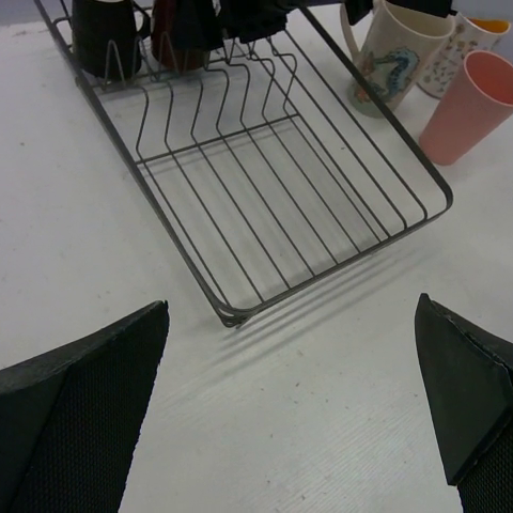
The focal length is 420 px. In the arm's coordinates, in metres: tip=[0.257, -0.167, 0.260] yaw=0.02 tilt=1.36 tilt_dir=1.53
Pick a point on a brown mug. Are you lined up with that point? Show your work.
Brown mug: at (182, 61)
Spot straight below the gripper: (223, 425)
Error right in the image ≈ -0.089 m
Error up in the image ≈ 0.378 m
Image right, in the arm's axes = (cos(yaw), sin(yaw)) = (cos(0.02), sin(0.02)) = (1.000, 0.020)
Image up, in the arm's axes = (-sin(yaw), cos(yaw)) = (-0.020, 1.000)
Move = error right * image right + error up * image up = -0.089 * (1.000, 0.020) + 0.378 * (-0.020, 1.000) = (-0.097, 0.376) m
Target = tip + move = (0.257, -0.167) + (-0.097, 0.376) = (0.160, 0.209) m
Distance to move = sqrt((-0.097)^2 + 0.376^2) = 0.388 m
Lined up (within 0.02 m)? 0.388 >= 0.02, so no
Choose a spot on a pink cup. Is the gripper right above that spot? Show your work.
Pink cup: at (473, 117)
Spot straight below the gripper: (223, 425)
Error right in the image ≈ 0.249 m
Error up in the image ≈ 0.336 m
Image right, in the arm's axes = (cos(yaw), sin(yaw)) = (cos(0.02), sin(0.02)) = (1.000, 0.020)
Image up, in the arm's axes = (-sin(yaw), cos(yaw)) = (-0.020, 1.000)
Move = error right * image right + error up * image up = 0.249 * (1.000, 0.020) + 0.336 * (-0.020, 1.000) = (0.242, 0.341) m
Target = tip + move = (0.257, -0.167) + (0.242, 0.341) = (0.499, 0.174) m
Distance to move = sqrt(0.242^2 + 0.341^2) = 0.418 m
Lined up (within 0.02 m)? 0.418 >= 0.02, so no
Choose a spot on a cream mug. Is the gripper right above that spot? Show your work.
Cream mug: at (405, 37)
Spot straight below the gripper: (223, 425)
Error right in the image ≈ 0.149 m
Error up in the image ≈ 0.394 m
Image right, in the arm's axes = (cos(yaw), sin(yaw)) = (cos(0.02), sin(0.02)) = (1.000, 0.020)
Image up, in the arm's axes = (-sin(yaw), cos(yaw)) = (-0.020, 1.000)
Move = error right * image right + error up * image up = 0.149 * (1.000, 0.020) + 0.394 * (-0.020, 1.000) = (0.141, 0.397) m
Target = tip + move = (0.257, -0.167) + (0.141, 0.397) = (0.398, 0.230) m
Distance to move = sqrt(0.141^2 + 0.397^2) = 0.421 m
Lined up (within 0.02 m)? 0.421 >= 0.02, so no
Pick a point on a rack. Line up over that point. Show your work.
Rack: at (271, 186)
Spot straight below the gripper: (223, 425)
Error right in the image ≈ 0.028 m
Error up in the image ≈ 0.254 m
Image right, in the arm's axes = (cos(yaw), sin(yaw)) = (cos(0.02), sin(0.02)) = (1.000, 0.020)
Image up, in the arm's axes = (-sin(yaw), cos(yaw)) = (-0.020, 1.000)
Move = error right * image right + error up * image up = 0.028 * (1.000, 0.020) + 0.254 * (-0.020, 1.000) = (0.023, 0.255) m
Target = tip + move = (0.257, -0.167) + (0.023, 0.255) = (0.280, 0.088) m
Distance to move = sqrt(0.023^2 + 0.255^2) = 0.256 m
Lined up to begin with (within 0.02 m)? 0.256 >= 0.02, so no
